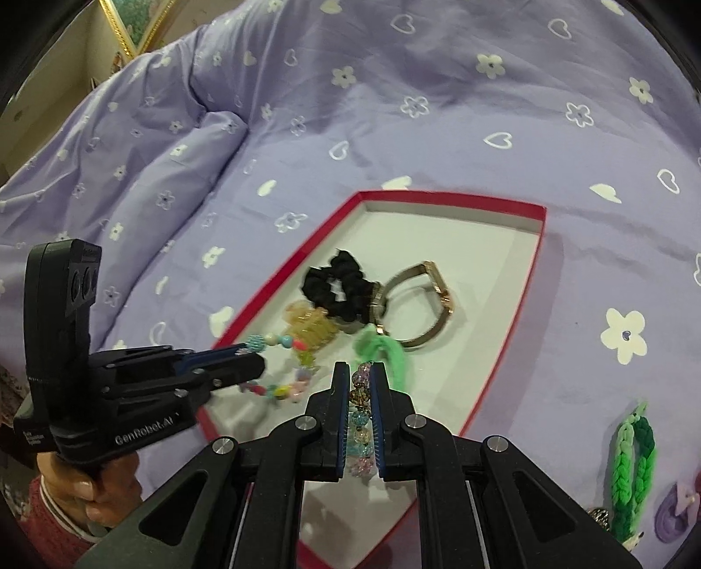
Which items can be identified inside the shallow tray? A wristwatch, a black scrunchie, a yellowish hair clip, beaded bracelets and a green band.
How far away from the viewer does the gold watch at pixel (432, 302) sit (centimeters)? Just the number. 19.5
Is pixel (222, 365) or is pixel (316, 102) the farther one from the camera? pixel (316, 102)
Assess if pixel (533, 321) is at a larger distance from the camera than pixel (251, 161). no
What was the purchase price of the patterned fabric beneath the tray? Cannot be determined from the photo.
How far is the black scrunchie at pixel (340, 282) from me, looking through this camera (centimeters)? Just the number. 22.8
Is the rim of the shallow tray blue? No, the rim of the tray is red.
